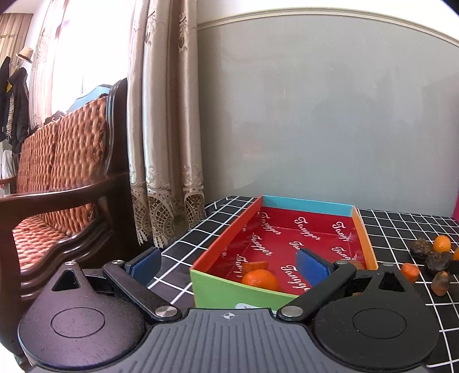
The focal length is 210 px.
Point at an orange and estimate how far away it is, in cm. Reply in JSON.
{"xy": [262, 279], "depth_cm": 19.5}
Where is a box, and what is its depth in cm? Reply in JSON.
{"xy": [271, 231], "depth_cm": 37.4}
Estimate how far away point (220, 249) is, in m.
0.23
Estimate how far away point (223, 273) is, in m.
0.24
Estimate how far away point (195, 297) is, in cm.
18.4
